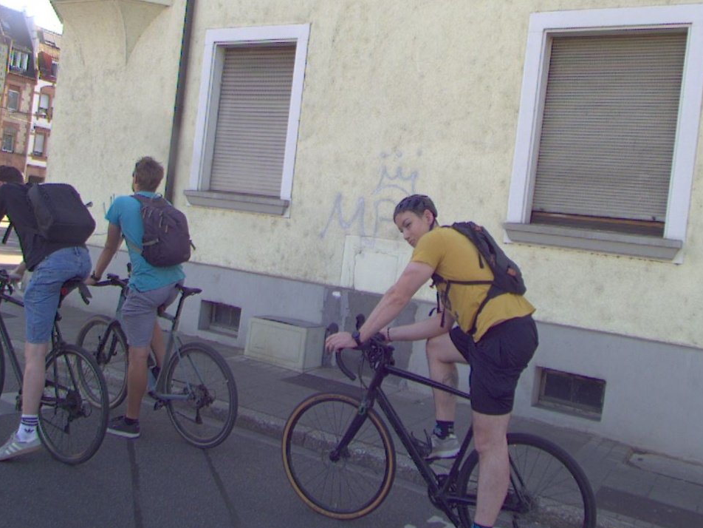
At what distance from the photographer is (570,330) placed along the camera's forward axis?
6517mm

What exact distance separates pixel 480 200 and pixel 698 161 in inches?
74.8

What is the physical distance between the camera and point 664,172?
6369mm

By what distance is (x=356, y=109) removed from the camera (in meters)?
7.72

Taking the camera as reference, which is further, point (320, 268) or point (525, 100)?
point (320, 268)

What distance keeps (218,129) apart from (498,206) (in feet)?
12.2

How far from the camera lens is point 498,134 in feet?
22.7

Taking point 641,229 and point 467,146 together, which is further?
point 467,146

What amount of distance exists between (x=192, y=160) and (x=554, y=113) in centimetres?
434

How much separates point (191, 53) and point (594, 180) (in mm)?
5070

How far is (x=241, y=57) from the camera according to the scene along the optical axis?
874 cm

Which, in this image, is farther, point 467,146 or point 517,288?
point 467,146

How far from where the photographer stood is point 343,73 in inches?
306

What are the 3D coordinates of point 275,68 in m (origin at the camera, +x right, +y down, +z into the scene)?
(-0.90, -2.21, 8.46)

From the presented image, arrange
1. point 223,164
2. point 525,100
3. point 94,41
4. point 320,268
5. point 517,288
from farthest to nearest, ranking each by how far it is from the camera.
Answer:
1. point 94,41
2. point 223,164
3. point 320,268
4. point 525,100
5. point 517,288

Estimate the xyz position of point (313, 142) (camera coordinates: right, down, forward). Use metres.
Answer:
(-0.42, -1.29, 7.99)

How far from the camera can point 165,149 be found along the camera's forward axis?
29.8 feet

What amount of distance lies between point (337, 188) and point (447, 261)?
4.25 metres

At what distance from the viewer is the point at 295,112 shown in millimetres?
8072

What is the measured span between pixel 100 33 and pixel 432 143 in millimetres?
5064

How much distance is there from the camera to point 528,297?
376 cm

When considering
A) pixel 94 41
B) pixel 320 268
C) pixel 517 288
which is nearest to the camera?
pixel 517 288

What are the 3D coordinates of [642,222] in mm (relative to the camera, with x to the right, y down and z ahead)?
(2556, -356, 6483)
